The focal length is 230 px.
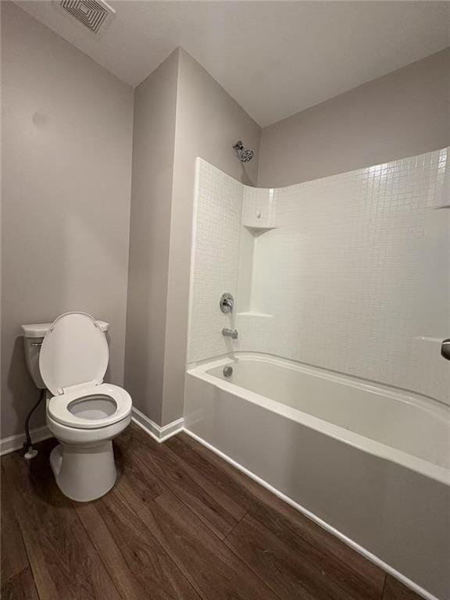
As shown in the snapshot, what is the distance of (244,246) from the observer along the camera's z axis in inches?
80.0

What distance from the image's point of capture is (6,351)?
129 centimetres

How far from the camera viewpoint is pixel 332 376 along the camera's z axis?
1.67 meters

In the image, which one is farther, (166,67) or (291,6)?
(166,67)

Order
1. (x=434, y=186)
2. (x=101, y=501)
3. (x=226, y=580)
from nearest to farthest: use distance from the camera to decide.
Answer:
(x=226, y=580), (x=101, y=501), (x=434, y=186)

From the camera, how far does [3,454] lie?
1302 millimetres

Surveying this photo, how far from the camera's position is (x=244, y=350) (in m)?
2.06

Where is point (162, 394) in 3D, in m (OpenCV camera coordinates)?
(-0.40, 0.61, 1.50)

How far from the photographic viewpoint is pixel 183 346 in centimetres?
161

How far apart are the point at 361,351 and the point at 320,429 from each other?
2.49 feet

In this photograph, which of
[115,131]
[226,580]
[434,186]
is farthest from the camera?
[115,131]

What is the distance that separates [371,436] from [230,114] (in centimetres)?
247

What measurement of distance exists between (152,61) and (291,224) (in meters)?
1.44

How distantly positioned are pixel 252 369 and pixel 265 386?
173 mm

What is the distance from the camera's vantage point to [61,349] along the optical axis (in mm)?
1277

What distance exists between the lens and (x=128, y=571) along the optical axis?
0.82 metres

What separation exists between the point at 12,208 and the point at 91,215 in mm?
396

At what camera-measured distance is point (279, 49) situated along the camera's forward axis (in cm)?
139

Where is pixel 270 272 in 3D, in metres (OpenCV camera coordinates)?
(0.41, -0.25, 2.05)

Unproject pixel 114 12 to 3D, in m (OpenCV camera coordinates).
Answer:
(-0.58, -1.51, 1.21)

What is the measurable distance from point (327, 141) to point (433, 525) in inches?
86.5

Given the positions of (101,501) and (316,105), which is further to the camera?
(316,105)

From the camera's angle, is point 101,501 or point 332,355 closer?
point 101,501
